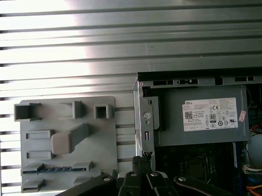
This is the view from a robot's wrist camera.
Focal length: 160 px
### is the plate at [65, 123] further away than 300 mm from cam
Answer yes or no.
Yes.

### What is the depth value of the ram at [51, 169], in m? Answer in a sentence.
The estimated depth of the ram at [51, 169] from the camera is 0.357 m.

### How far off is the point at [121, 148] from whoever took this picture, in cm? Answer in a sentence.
The distance from the camera to the point at [121, 148] is 37.6 cm.

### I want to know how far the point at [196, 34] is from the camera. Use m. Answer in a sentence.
Relative to the camera, the point at [196, 34] sits at a depth of 0.387 m.

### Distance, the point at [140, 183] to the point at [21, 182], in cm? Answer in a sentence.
A string stretched from the point at [140, 183] to the point at [21, 182] would measure 40.2 cm.

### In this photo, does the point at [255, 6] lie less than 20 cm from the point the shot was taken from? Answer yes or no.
No.

